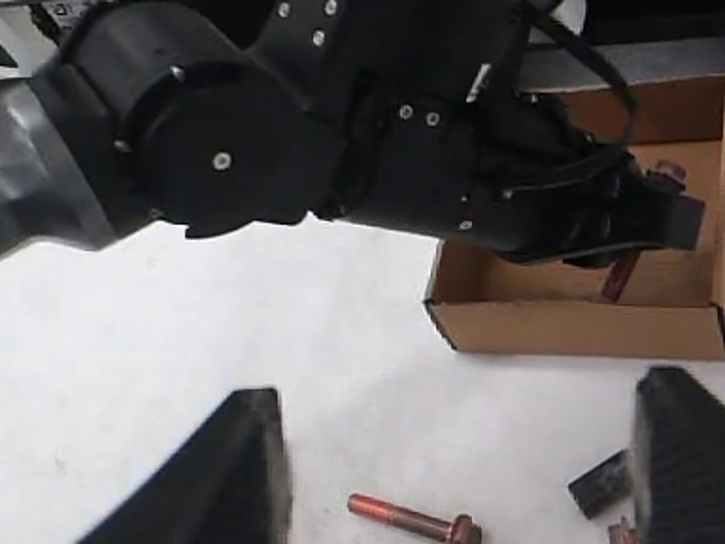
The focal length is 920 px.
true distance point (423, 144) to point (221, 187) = 7.8 centimeters.
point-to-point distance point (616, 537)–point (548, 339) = 10.7 centimeters.
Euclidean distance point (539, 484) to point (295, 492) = 13.4 centimeters.
